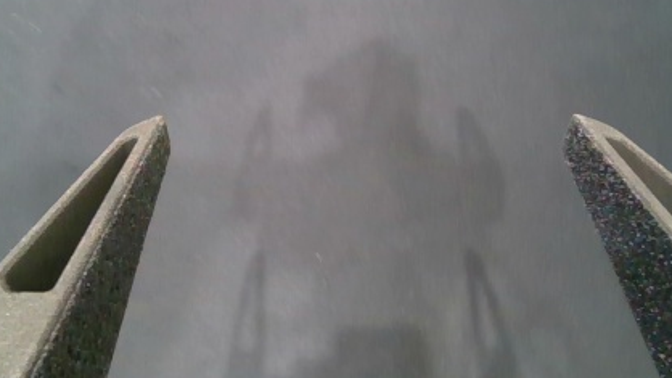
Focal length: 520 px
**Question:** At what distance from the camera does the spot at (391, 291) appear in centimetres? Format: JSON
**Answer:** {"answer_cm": 24.9}

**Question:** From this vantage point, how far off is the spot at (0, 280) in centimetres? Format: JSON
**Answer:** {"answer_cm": 7.8}

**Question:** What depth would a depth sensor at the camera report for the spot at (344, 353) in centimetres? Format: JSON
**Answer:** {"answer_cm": 24.3}

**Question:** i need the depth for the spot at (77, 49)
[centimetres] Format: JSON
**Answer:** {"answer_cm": 28.1}

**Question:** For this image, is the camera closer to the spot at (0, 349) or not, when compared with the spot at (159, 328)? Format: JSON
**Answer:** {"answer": true}

